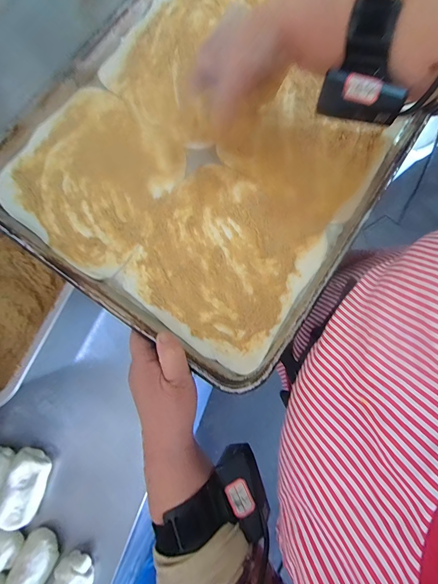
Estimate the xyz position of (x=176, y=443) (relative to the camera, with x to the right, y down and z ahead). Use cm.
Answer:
(-3.4, 13.2, 29.7)

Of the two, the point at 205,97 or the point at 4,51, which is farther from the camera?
the point at 4,51

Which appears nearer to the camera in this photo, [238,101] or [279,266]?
[238,101]

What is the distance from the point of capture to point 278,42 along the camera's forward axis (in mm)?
211

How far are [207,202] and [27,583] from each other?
1.939ft

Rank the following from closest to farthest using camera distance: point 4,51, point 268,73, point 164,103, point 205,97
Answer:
point 268,73, point 205,97, point 164,103, point 4,51

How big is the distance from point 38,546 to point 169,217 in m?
0.519

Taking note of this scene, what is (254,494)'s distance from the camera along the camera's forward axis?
0.295 m

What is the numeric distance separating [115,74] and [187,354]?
361 mm

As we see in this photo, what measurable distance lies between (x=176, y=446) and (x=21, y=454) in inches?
14.95

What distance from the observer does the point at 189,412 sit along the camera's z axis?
301 millimetres

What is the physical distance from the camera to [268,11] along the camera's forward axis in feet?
0.641

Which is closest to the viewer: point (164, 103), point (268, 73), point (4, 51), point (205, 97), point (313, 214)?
point (268, 73)

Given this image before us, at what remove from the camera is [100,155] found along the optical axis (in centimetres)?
36.1

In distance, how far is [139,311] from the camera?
1.111 ft

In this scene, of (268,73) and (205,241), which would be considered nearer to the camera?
(268,73)

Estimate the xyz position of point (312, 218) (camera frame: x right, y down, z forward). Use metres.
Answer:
(0.110, -0.086, 0.317)

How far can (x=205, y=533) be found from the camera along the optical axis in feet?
0.928

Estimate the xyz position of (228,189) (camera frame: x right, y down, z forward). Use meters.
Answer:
(0.013, -0.124, 0.334)

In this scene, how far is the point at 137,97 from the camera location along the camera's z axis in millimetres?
356

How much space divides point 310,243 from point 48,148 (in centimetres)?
34.1

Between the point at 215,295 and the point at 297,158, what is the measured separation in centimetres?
18.9

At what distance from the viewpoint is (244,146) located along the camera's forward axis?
1.076 ft
